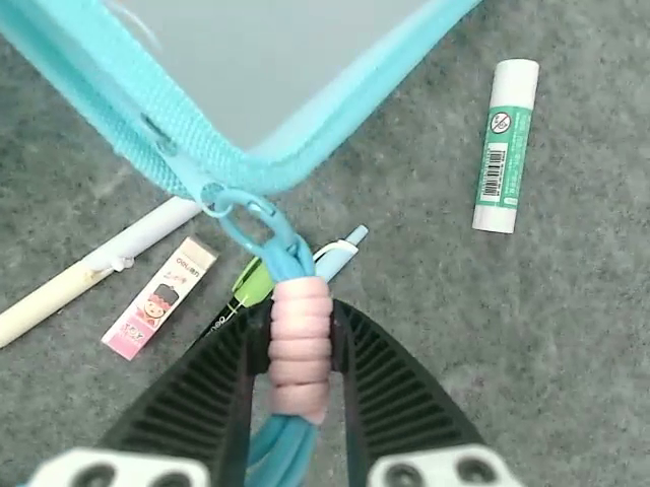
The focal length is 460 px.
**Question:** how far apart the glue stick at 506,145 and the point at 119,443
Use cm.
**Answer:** 20.0 centimeters

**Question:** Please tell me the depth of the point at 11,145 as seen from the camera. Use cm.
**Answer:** 19.5 centimeters

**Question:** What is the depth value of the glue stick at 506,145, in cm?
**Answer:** 21.8 centimeters

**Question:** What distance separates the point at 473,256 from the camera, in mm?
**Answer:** 238 millimeters

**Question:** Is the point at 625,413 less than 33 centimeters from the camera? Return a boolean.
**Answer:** true

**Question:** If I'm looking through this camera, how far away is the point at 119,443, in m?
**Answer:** 0.078 meters

